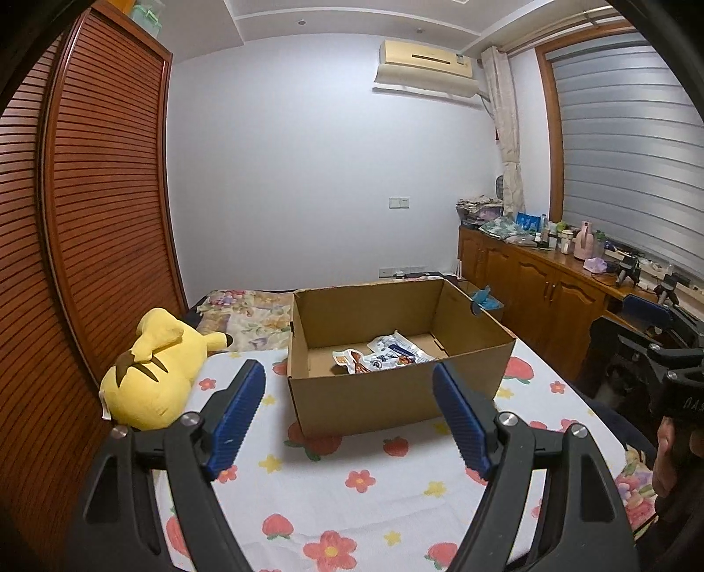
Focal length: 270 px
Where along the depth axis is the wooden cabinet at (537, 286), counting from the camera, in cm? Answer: About 137.8 cm.
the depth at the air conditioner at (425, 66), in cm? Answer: Estimated at 151.8 cm.
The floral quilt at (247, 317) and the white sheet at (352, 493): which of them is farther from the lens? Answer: The more distant is the floral quilt.
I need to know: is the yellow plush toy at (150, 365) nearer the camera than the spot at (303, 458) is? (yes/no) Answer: no
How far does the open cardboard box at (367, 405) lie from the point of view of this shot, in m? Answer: I'd say 0.310 m.
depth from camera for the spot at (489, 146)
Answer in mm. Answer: Somewhere near 2027 mm.
